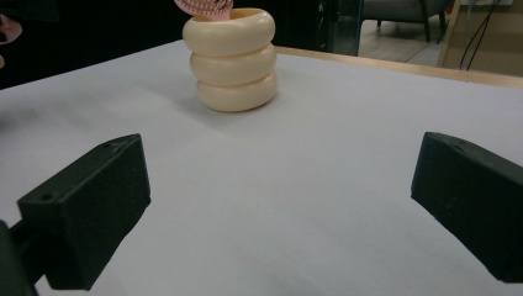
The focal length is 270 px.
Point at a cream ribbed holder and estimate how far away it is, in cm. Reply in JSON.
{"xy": [233, 58], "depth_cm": 28.1}
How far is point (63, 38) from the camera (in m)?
0.675
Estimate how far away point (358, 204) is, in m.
0.185
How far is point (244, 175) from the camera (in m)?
0.221
